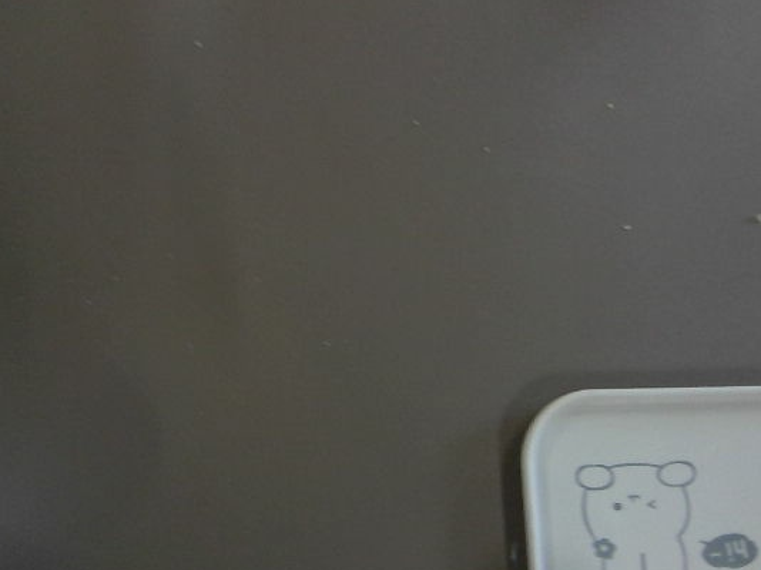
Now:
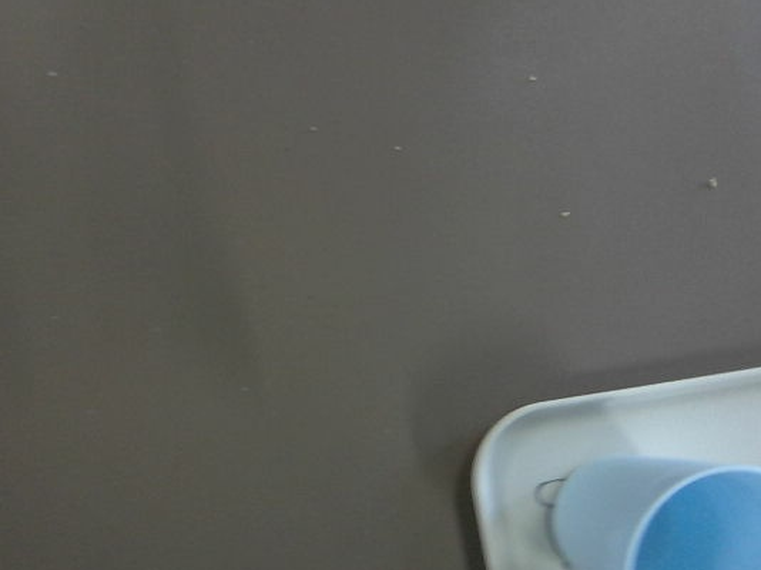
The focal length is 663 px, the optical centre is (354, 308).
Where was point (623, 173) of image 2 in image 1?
[677, 200]
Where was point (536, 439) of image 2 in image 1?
[581, 424]
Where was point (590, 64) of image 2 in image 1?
[658, 104]
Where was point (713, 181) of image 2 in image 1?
[754, 218]
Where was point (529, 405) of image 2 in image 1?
[579, 391]
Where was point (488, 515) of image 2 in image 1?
[532, 486]
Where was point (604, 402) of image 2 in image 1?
[644, 398]
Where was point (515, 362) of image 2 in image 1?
[569, 353]
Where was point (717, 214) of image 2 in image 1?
[755, 247]
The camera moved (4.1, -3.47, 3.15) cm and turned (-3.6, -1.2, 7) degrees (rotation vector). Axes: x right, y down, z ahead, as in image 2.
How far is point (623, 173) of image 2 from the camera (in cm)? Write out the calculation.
In image 1: (677, 200)
Lens distortion: small
With the camera's turn undone = (677, 200) rotated by (3.6, 1.2, -7) degrees = (681, 115)
Shift in x = 681 - 623 = 58 px
Pixels from centre = 681 - 354 = 327 px
Depth = (focal length × move right - pixels from centre × move ahead) / shift = (663 × 4.1 - 327 × 3.15) / 58 = (2718.3 - 1030.05) / 58 = 1688.25 / 58 = 29.1 cm
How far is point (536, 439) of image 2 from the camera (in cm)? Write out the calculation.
In image 1: (581, 424)
Lens distortion: small
With the camera's turn undone = (581, 424) rotated by (3.6, 1.2, -7) degrees = (605, 353)
Shift in y = 353 - 439 = -86 px
Pixels from centre = 353 - 308 = 45 px
Depth = (focal length × move down - pixels from centre × move ahead) / shift = (663 × (-3.47) - 45 × 3.15) / (-86) = (-2300.61 - 141.75) / (-86) = -2442.36 / (-86) = 28.4 cm
